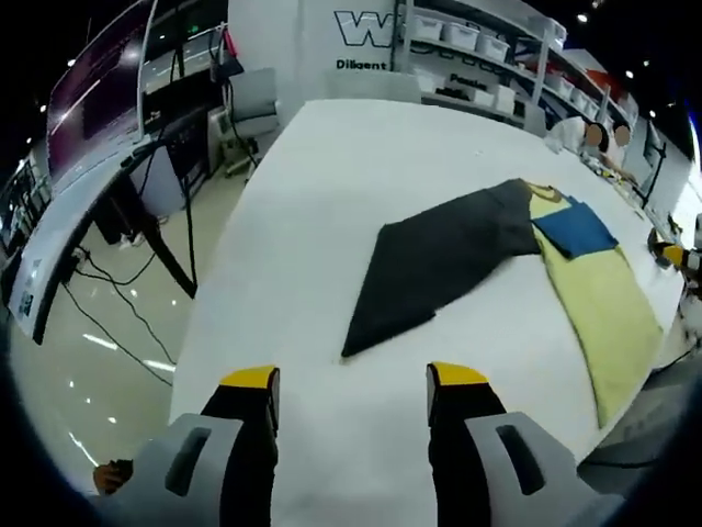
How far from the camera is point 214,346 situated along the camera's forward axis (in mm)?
162

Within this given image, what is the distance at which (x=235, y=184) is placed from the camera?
1.718 metres

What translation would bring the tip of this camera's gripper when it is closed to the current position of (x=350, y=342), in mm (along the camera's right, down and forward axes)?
(-2, 9, 47)

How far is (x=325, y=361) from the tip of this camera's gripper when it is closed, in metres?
0.052

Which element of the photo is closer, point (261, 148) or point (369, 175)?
point (369, 175)

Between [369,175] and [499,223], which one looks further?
[369,175]

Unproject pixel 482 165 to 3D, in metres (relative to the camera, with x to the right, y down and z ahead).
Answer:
(0.302, -0.239, 0.465)

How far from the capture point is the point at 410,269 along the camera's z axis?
0.732ft

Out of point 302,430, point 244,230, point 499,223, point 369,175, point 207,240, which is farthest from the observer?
point 207,240

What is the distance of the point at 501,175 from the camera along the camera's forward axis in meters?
0.444

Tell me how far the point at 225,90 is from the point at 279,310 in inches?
88.78

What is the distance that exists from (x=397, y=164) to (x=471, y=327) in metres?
0.327

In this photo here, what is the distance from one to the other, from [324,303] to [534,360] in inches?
8.40

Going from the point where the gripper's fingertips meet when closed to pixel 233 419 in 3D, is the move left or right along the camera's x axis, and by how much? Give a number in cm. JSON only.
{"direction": "left", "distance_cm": 3.9}

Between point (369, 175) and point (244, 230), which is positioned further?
point (369, 175)

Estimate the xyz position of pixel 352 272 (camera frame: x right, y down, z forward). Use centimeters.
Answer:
(-0.4, 0.8, 22.5)

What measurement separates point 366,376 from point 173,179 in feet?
6.247

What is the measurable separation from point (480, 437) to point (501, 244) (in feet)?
0.879

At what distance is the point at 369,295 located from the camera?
0.659 ft

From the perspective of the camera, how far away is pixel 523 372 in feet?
0.510

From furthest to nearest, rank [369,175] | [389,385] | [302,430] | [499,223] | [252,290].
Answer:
[369,175], [499,223], [252,290], [389,385], [302,430]

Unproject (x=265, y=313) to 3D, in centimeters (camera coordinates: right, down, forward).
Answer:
(-7.9, 4.3, 19.0)

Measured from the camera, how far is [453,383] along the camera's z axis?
0.080m

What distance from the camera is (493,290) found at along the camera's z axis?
0.219m

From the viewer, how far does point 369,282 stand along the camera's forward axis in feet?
0.689

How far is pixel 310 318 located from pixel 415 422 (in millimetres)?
118

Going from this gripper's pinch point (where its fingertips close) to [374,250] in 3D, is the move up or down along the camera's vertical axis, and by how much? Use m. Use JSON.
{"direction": "up", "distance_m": 0.064}
